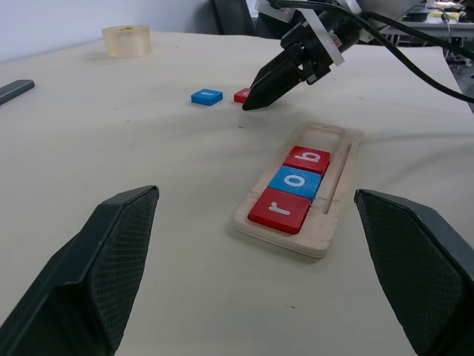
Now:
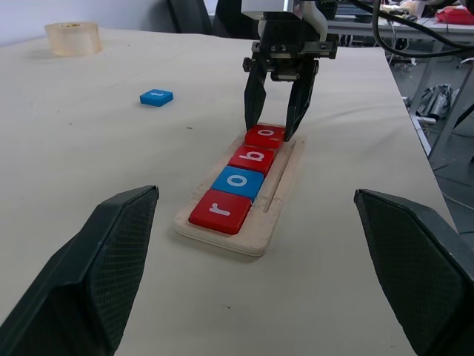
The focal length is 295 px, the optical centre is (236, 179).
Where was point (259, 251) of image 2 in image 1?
[321, 253]
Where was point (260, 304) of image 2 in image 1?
[325, 306]
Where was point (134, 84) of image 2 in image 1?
[184, 84]
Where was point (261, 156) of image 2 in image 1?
[317, 157]
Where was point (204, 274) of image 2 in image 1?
[266, 272]
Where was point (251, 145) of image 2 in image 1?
[306, 146]
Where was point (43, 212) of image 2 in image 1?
hidden
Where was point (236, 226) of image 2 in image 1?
[296, 226]
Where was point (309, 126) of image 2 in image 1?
[365, 128]
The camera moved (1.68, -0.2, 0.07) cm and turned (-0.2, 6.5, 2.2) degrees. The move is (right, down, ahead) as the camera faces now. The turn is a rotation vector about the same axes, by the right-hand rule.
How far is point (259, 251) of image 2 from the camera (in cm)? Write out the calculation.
In image 1: (321, 253)
Lens distortion: small
Without the rotation = (321, 253) rotated by (0.2, -6.5, -2.2) degrees = (288, 247)
Shift in x = 288 - 259 = 29 px
Pixels from centre = 288 - 236 = 52 px
Depth = (focal length × move right - pixels from centre × move ahead) / shift = (295 × 1.68 - 52 × 0.07) / 29 = (495.6 - 3.64) / 29 = 491.96 / 29 = 17.0 cm
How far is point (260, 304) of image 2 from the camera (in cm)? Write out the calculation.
In image 1: (325, 306)
Lens distortion: small
Without the rotation = (325, 306) rotated by (0.2, -6.5, -2.2) degrees = (294, 298)
Shift in x = 294 - 260 = 34 px
Pixels from centre = 294 - 236 = 58 px
Depth = (focal length × move right - pixels from centre × move ahead) / shift = (295 × 1.68 - 58 × 0.07) / 34 = (495.6 - 4.06) / 34 = 491.54 / 34 = 14.5 cm
